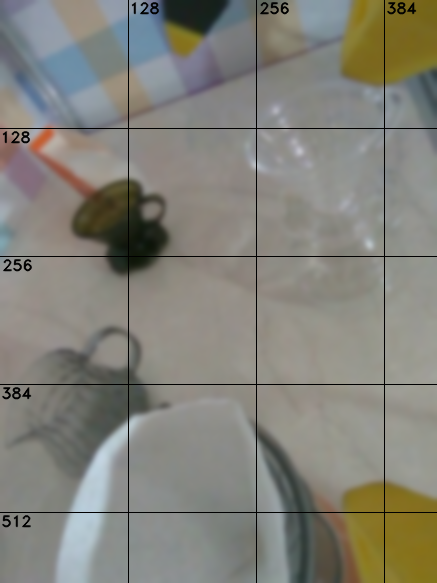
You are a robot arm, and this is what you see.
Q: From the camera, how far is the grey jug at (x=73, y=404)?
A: 323 mm.
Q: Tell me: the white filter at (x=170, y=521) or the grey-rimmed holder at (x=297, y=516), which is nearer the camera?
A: The grey-rimmed holder.
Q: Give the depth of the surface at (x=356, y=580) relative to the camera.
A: 254 mm.
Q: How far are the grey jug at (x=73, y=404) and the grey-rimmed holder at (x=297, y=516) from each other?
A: 227 mm.
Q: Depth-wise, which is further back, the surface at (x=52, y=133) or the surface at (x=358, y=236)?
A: The surface at (x=52, y=133).
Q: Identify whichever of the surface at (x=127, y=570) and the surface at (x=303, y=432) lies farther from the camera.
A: The surface at (x=303, y=432).
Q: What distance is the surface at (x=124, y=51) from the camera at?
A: 817 mm.
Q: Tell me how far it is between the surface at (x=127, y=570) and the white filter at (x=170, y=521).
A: 27 mm.
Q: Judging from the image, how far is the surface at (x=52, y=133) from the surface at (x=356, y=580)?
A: 680 mm.
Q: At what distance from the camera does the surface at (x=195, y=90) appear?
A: 867 mm.
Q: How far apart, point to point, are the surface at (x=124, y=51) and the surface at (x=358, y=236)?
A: 686 mm.
